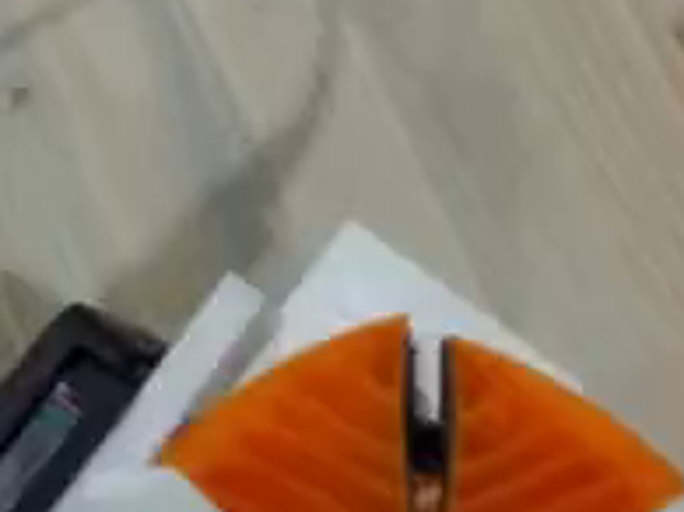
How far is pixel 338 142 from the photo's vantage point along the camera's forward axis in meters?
0.414

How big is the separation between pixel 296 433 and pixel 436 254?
0.852ft

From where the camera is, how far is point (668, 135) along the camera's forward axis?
15.88 inches

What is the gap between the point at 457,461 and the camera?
0.476 ft

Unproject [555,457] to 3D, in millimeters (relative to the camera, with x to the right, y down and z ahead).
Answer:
(24, 23, 143)

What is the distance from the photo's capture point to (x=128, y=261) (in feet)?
1.356

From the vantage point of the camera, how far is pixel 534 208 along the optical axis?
0.403 m

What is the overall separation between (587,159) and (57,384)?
0.784ft

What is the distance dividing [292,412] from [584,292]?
0.259 meters

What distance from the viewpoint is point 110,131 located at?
16.61 inches

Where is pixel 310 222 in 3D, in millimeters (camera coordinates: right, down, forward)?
(-10, -11, 410)

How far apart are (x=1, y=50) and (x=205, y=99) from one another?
0.232 ft

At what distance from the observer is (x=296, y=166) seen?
413 mm

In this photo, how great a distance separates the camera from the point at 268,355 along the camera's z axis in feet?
0.738

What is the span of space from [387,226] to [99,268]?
9.3 centimetres

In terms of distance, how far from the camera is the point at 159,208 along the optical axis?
416mm

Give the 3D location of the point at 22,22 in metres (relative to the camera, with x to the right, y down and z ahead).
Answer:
(-0.105, -0.077, 0.432)
